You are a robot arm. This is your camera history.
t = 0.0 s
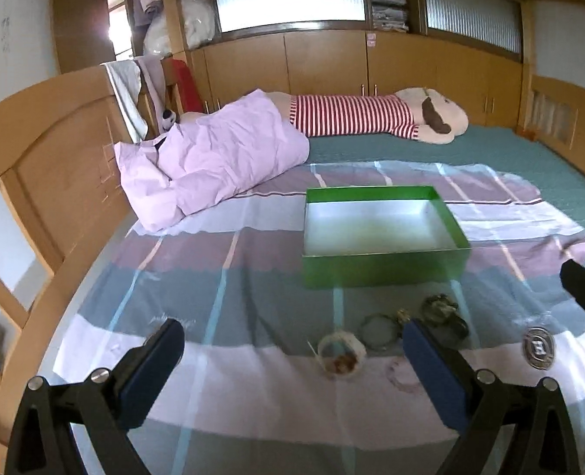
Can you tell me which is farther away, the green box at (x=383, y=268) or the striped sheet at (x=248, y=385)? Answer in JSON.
{"answer": "green box"}
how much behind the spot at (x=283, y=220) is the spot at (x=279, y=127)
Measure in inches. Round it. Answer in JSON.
{"answer_in": 6}
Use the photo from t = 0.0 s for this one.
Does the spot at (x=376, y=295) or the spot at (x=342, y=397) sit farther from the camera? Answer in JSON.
{"answer": "spot at (x=376, y=295)"}
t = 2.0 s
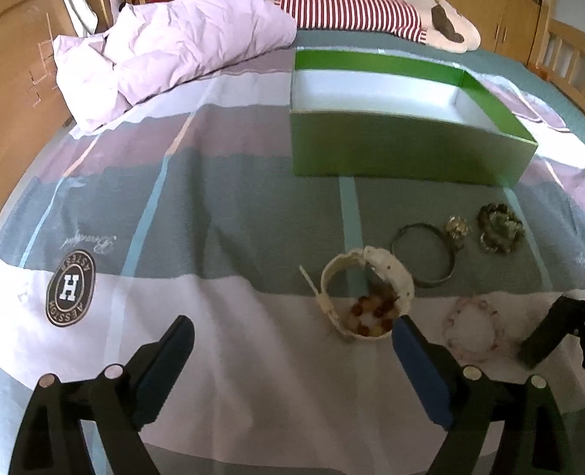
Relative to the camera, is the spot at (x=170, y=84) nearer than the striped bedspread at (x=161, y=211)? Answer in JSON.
{"answer": false}
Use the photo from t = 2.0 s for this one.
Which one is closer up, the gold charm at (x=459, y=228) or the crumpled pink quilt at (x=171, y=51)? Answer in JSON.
{"answer": "gold charm"}
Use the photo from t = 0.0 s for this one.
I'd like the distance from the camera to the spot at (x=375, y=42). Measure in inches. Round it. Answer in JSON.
{"answer_in": 38}
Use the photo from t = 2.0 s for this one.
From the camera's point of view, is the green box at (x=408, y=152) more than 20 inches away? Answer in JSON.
{"answer": false}
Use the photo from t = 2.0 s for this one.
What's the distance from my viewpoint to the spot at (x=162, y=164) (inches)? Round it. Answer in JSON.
{"answer_in": 11}
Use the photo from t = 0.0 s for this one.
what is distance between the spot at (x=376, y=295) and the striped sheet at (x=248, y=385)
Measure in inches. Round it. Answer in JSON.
{"answer_in": 9}
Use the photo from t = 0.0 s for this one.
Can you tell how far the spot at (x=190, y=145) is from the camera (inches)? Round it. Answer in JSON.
{"answer_in": 26}
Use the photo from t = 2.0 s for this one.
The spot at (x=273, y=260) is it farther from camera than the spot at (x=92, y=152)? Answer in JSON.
{"answer": false}
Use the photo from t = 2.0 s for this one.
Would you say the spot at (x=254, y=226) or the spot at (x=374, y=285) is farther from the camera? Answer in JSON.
{"answer": "spot at (x=254, y=226)"}
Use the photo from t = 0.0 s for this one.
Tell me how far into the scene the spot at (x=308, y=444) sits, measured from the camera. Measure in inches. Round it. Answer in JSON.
{"answer_in": 9}
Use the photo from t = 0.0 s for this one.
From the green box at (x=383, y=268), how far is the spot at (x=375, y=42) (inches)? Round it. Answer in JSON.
{"answer_in": 45}
